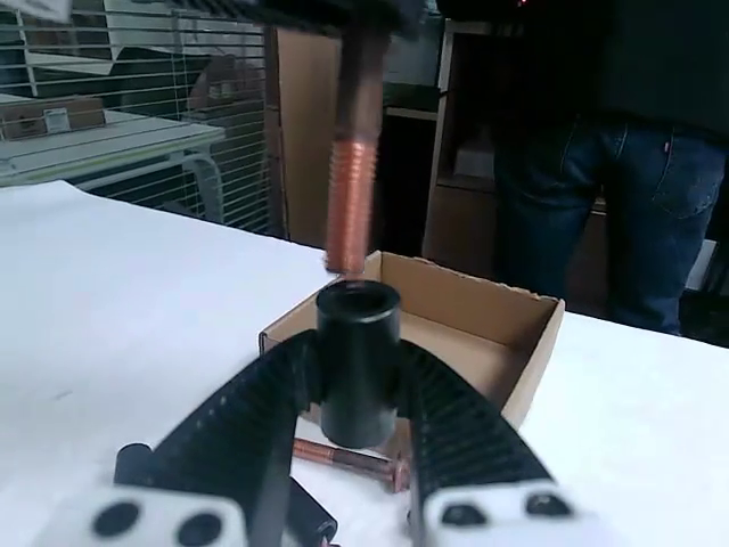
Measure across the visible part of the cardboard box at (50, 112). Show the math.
True size ≈ 6.5 cm
Endpoints: (49, 99), (54, 134)
Size in the image = √((54 − 49)² + (134 − 99)²) = 35 px
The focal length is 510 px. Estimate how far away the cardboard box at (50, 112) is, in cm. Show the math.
Depth = focal length × true size / size in the image = 510 × 6.5 / 35 = 94.7 cm
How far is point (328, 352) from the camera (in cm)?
12.3
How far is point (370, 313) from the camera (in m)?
0.120
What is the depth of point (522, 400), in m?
0.294
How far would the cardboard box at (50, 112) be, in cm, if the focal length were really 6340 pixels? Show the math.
Depth = focal length × true size / size in the image = 6340 × 6.5 / 35 = 1177.4 cm
